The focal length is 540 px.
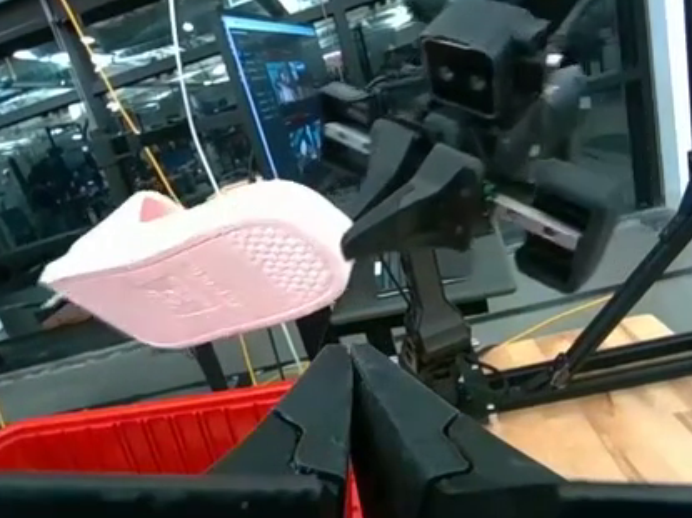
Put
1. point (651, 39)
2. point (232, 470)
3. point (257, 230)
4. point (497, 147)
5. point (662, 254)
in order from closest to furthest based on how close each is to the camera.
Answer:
point (232, 470) → point (257, 230) → point (497, 147) → point (662, 254) → point (651, 39)

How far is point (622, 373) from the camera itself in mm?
762

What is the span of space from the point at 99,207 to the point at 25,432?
3.504 m

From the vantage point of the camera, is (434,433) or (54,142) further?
(54,142)

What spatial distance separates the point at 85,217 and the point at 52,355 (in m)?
1.031

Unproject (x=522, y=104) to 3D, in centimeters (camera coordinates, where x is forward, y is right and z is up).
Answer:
(31.5, 9.8, 8.7)

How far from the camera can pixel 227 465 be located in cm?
5.9

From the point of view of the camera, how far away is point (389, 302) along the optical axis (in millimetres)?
1065

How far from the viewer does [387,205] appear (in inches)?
11.41

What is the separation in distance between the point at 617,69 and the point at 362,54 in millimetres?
1538

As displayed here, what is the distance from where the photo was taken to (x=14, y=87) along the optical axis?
11.473 ft

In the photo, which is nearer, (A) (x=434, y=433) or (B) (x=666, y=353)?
(A) (x=434, y=433)

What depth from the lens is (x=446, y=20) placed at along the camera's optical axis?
30.0cm

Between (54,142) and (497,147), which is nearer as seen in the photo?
(497,147)

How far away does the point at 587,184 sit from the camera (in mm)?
281

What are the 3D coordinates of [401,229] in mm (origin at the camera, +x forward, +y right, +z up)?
(296, 29, 16)

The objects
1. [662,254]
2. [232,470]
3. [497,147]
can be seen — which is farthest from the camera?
[662,254]

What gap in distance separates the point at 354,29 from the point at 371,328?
8.979 ft

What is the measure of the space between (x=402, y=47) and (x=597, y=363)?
2.960m

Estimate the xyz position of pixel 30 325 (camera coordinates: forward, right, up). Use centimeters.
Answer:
(213.8, -132.1, -27.9)

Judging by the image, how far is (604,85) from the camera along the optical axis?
3.484 metres

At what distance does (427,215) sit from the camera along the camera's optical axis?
0.301m

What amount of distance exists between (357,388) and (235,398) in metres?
0.524
